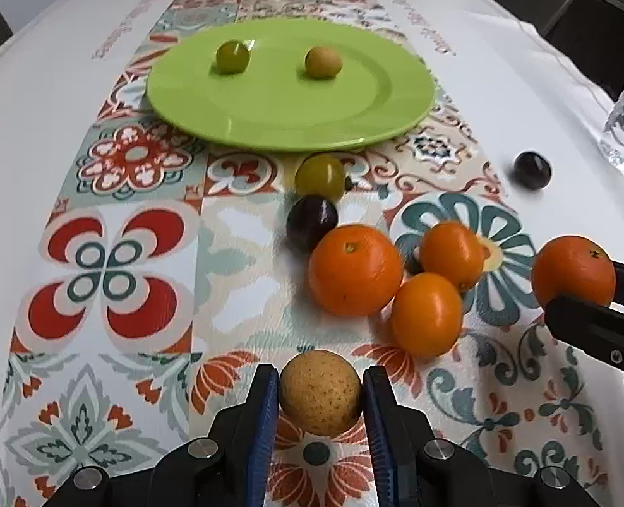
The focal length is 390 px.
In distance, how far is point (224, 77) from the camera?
282 mm

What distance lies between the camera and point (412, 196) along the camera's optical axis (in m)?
0.22

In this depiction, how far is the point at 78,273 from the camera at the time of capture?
0.17 metres

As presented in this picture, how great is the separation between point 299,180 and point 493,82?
27.7 cm

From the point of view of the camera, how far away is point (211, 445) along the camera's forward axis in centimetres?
7.6

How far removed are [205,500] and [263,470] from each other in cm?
2.0

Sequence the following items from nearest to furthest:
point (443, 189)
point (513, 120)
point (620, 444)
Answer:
point (620, 444) → point (443, 189) → point (513, 120)

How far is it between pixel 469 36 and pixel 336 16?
0.575ft

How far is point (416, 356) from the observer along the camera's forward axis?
0.15 m

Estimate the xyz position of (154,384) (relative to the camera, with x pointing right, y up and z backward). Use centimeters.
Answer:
(-6.6, -5.4, -14.6)

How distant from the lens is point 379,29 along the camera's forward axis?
39.0 centimetres

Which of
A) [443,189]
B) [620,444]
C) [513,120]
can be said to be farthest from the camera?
[513,120]

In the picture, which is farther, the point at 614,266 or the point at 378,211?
the point at 378,211

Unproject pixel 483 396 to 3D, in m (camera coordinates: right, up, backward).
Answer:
(0.076, -0.062, -0.151)

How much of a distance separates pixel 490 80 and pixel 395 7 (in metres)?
0.22

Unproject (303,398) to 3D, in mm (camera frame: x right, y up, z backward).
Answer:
(-3, -40, -104)

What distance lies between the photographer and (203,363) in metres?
0.15

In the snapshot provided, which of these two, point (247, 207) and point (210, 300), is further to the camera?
point (247, 207)

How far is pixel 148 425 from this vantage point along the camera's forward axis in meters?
0.14

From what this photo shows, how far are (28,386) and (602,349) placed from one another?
9.32 inches

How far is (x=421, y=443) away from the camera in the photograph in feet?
0.26

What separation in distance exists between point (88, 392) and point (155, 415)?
0.03 m

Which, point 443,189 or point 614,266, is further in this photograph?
point 443,189
